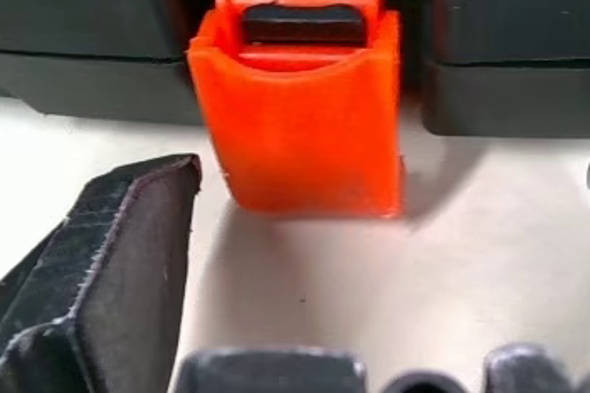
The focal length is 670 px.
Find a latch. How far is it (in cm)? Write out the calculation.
Location: (301, 111)
Edges: (197, 98), (400, 98)
Size in pixels = 400 - 197 = 203 px
Actual size ≈ 2.7 cm
Distance from the camera = focal length × actual size / size in pixels = 670 × 2.7 / 203 = 8.9 cm
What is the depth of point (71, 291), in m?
0.061
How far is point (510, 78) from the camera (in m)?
0.096
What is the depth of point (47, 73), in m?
0.106
